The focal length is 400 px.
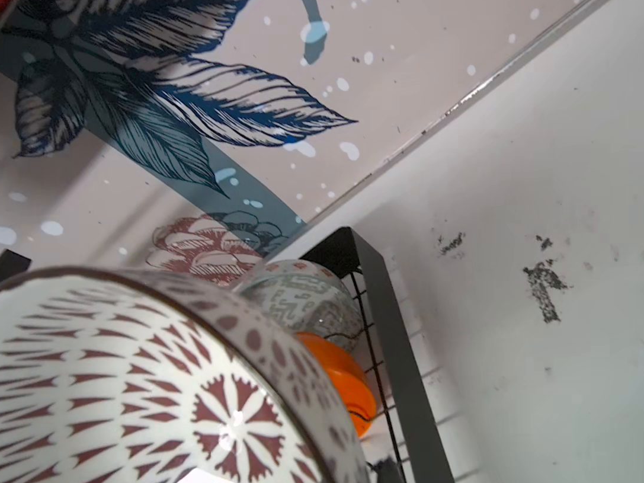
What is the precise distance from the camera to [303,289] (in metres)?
0.317

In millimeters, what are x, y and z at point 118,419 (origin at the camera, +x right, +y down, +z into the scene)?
(-62, 51, 129)

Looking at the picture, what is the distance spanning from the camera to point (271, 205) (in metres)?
0.550

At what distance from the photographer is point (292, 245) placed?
21.01 inches

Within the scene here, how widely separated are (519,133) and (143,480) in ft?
1.213

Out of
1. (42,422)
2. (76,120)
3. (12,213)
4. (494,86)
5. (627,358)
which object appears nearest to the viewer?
(42,422)

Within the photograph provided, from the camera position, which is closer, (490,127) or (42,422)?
(42,422)

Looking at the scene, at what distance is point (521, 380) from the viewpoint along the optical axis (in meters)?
0.259

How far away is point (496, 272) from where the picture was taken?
12.17 inches

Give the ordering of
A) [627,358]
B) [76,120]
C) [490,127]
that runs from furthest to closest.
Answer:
[76,120] > [490,127] > [627,358]

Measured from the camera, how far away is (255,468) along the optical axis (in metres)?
0.135

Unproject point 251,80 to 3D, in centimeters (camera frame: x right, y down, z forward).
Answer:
(-7.3, -16.2, 44.5)

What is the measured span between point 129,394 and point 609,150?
34.3 centimetres

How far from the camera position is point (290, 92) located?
456mm

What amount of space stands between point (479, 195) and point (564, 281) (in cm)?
11.4

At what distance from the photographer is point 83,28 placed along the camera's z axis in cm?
40.4

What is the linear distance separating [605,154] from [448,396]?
213 mm

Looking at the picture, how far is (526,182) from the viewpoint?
0.329m

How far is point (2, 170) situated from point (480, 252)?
0.528 m

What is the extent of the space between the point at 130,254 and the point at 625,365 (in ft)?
1.911

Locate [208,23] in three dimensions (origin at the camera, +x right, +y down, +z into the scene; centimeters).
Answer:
(-10.8, -19.9, 40.8)

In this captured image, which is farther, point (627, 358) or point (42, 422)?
point (627, 358)

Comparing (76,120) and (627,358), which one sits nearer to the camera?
(627,358)
